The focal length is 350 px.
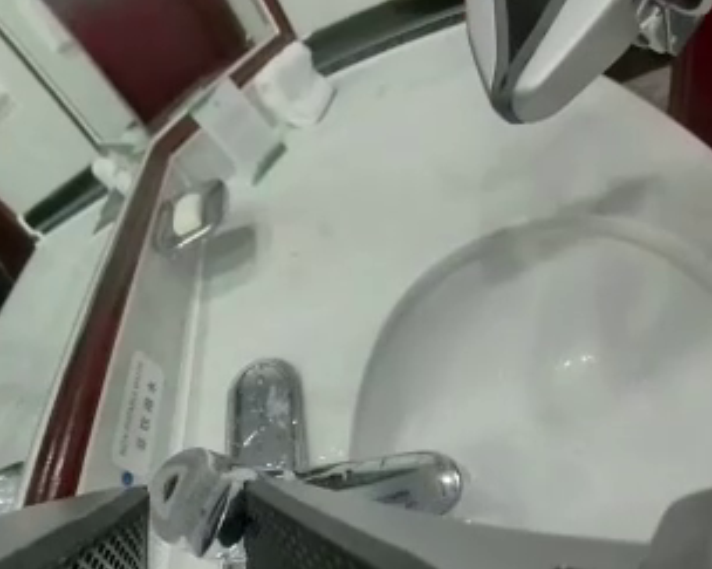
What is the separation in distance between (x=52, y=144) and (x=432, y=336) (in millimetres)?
831

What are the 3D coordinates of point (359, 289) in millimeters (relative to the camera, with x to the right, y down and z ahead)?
(3, 4, 330)

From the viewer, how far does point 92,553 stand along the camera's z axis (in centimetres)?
5.2

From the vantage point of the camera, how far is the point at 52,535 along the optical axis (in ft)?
0.15

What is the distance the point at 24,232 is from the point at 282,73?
814 millimetres

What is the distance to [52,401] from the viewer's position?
0.15 meters

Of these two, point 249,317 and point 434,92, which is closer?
point 249,317

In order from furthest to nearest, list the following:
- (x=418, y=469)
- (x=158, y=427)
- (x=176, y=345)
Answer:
(x=176, y=345)
(x=158, y=427)
(x=418, y=469)

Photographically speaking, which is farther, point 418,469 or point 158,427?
point 158,427

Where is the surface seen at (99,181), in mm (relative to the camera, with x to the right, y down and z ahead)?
(-560, -258, 648)

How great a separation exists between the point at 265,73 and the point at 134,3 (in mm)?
934

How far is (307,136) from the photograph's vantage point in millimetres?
544

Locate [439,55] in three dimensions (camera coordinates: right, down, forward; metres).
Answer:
(0.168, -0.384, 0.598)

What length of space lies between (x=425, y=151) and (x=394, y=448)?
337 millimetres

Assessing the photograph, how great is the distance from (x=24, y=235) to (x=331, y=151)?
87.3 cm

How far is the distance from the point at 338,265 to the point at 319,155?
0.720 ft

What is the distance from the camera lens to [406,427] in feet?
0.82

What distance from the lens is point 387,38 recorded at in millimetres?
637

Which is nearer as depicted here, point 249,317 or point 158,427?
point 158,427

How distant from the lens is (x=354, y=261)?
354 mm

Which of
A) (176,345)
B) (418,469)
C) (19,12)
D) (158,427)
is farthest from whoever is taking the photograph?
(19,12)

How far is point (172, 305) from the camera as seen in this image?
317mm

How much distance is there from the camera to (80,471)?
0.486 ft
